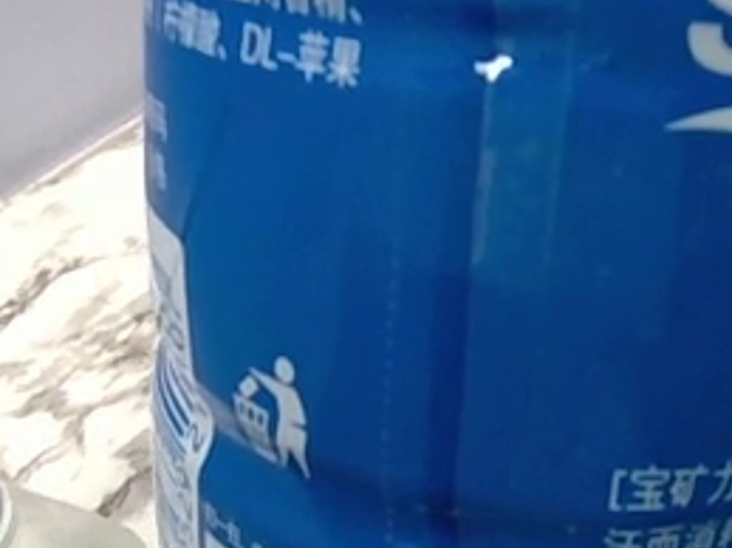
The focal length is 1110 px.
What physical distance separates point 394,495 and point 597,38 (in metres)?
0.03

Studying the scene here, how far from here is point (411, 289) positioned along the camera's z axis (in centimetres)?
6.1

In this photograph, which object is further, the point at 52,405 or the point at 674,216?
the point at 52,405

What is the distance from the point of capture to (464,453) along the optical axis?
0.06m

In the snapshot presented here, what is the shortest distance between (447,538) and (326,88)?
0.03m

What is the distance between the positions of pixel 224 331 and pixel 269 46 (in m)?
0.02

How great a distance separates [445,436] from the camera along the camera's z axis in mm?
62

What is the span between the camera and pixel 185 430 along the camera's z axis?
7.6cm

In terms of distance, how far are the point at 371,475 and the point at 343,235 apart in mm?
14

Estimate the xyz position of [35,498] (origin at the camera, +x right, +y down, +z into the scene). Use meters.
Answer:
(-0.104, 0.071, 0.358)

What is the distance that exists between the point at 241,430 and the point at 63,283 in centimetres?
65.5

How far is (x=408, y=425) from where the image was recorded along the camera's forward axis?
0.207ft

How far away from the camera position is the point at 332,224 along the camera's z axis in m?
0.06

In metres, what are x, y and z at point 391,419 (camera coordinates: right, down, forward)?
(0.001, 0.008, 0.063)

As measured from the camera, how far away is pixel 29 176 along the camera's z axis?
777mm

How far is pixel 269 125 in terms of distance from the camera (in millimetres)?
63

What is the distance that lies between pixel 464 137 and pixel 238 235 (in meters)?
0.01

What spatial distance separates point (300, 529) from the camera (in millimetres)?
69

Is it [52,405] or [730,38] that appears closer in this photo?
[730,38]

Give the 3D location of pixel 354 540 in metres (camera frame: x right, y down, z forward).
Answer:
(-0.001, 0.016, 0.067)

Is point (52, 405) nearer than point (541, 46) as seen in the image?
No
